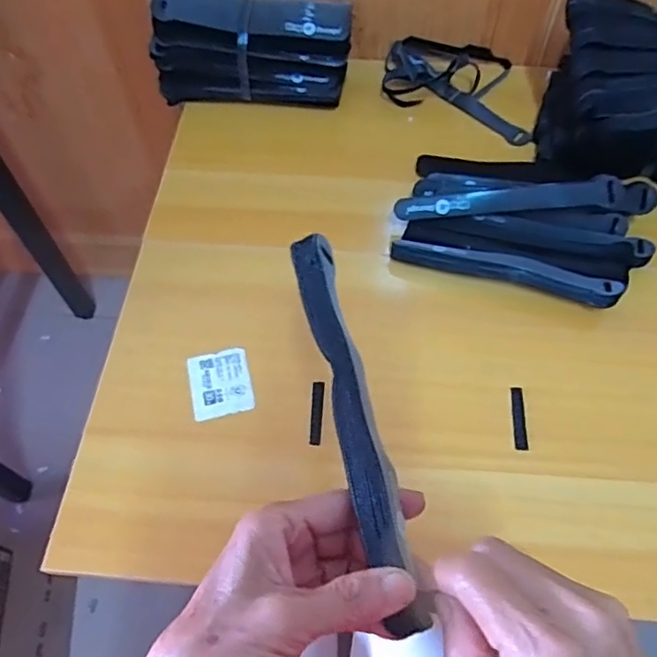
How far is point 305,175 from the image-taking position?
668 millimetres

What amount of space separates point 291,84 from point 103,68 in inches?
10.99

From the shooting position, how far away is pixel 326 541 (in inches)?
10.87

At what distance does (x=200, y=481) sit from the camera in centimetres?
45.8

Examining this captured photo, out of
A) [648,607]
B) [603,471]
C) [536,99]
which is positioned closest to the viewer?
[648,607]

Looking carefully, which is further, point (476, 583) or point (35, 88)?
point (35, 88)

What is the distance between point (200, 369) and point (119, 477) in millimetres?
105

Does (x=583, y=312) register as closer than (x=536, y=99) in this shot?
Yes

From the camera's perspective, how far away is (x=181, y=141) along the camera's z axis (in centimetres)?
63.9

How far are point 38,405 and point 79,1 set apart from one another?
73.5cm

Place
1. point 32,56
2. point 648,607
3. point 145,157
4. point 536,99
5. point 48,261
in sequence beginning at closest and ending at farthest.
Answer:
1. point 648,607
2. point 536,99
3. point 32,56
4. point 145,157
5. point 48,261

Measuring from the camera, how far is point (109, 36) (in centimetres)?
71.4

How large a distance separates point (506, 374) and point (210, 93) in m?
0.431

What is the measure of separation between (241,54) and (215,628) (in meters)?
0.564

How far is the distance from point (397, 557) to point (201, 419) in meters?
0.256

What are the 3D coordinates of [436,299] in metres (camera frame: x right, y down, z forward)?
(0.099, -0.026, 0.537)

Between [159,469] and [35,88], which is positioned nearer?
[159,469]

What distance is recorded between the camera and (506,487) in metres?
0.438

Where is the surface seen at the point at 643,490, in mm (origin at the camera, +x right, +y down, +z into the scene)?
(237, 122, 440)

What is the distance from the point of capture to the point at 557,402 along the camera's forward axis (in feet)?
1.574

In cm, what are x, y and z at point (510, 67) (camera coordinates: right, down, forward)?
(21.7, -31.1, 69.6)

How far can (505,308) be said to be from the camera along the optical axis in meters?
0.529

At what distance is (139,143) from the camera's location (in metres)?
0.861
